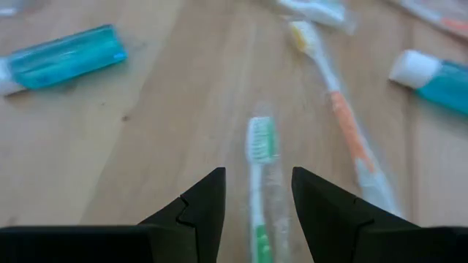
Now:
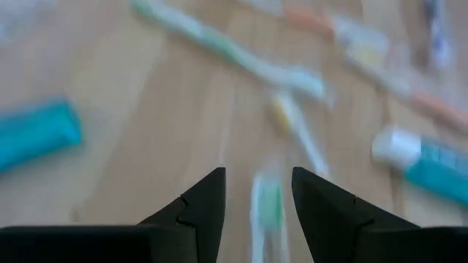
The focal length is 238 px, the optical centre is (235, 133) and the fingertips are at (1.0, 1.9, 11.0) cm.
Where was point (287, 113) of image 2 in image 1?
[304, 39]
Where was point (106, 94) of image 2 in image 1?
[142, 23]
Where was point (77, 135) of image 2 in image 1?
[122, 55]
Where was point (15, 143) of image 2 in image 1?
[72, 60]
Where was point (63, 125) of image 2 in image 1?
[110, 45]
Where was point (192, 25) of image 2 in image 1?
out of view
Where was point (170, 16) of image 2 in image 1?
out of view
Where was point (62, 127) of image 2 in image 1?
[109, 46]
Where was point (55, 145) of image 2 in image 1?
[104, 64]
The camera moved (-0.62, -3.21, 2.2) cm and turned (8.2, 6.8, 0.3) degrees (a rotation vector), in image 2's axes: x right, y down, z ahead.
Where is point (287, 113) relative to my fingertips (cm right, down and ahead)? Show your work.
In image 1: (304, 39)
Lens distortion: small
Without the rotation = (304, 39) rotated by (-8.2, -6.8, -0.3) degrees = (272, 78)
Parallax in y = 78 − 113 = -35 px
Pixels from centre = 78 − 133 = -55 px
Depth = (focal length × move down − pixels from centre × move ahead) ÷ parallax = (238 × (-3.21) − (-55) × 2.2) ÷ (-35) = (-763.98 − (-121)) ÷ (-35) = -642.98 ÷ (-35) = 18.4 cm
Right of the camera = (x − centre x) × depth ÷ focal length = (287 − 235) × 18.4 ÷ 238 = 4.0 cm
Down from the camera = (y − centre y) × depth ÷ focal length = (113 − 133) × 18.4 ÷ 238 = -1.5 cm
Offset = (right, down, depth) − fingertips = (4.0, -1.5, 18.4) − (1.0, 1.9, 11.0) = (3.0, -3.4, 7.4) cm
Between the fingers? no
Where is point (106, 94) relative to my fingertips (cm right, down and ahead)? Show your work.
In image 1: (142, 23)
Lens distortion: small
Without the rotation = (142, 23) rotated by (-8.2, -6.8, -0.3) degrees = (113, 58)
Parallax in y = 58 − 94 = -36 px
Pixels from centre = 58 − 133 = -75 px
Depth = (focal length × move down − pixels from centre × move ahead) ÷ parallax = (238 × (-3.21) − (-75) × 2.2) ÷ (-36) = (-763.98 − (-165)) ÷ (-36) = -598.98 ÷ (-36) = 16.6 cm
Right of the camera = (x − centre x) × depth ÷ focal length = (106 − 235) × 16.6 ÷ 238 = -9.0 cm
Down from the camera = (y − centre y) × depth ÷ focal length = (94 − 133) × 16.6 ÷ 238 = -2.7 cm
Offset = (right, down, depth) − fingertips = (-9.0, -2.7, 16.6) − (1.0, 1.9, 11.0) = (-10.0, -4.6, 5.6) cm
Between the fingers? no
